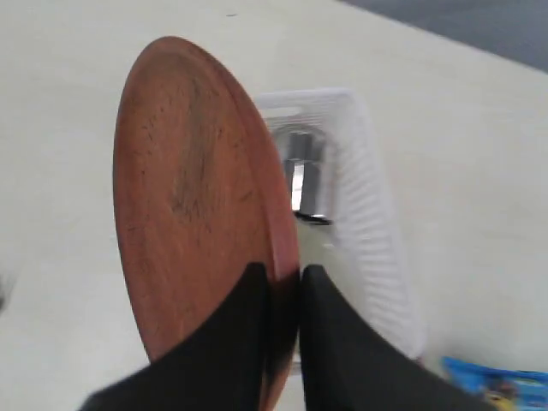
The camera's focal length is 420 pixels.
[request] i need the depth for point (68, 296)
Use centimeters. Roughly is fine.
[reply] Somewhere near 38 cm.
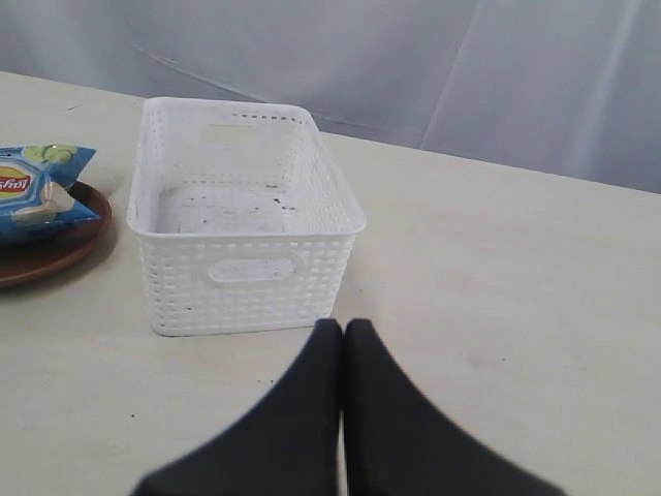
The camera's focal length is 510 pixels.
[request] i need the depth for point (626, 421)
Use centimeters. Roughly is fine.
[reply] Somewhere near 35 cm.
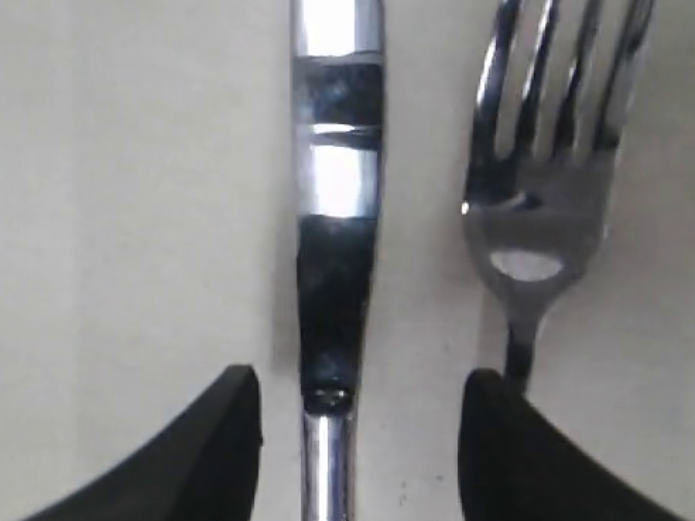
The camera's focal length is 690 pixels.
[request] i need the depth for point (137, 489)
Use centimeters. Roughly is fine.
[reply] Somewhere near 8 cm.
